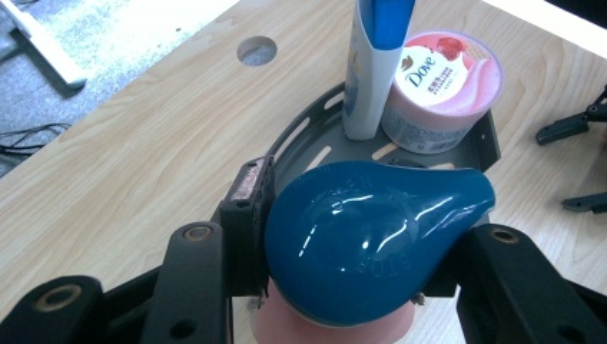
Depth of the glossy teal cap at 370,220 from the viewer? (Unit: centimeters)
=> Around 7.5cm.
To grasp the glossy teal cap at 370,220, what opening width is needed? (Unit: centimeters)
=> Maybe 4.6cm.
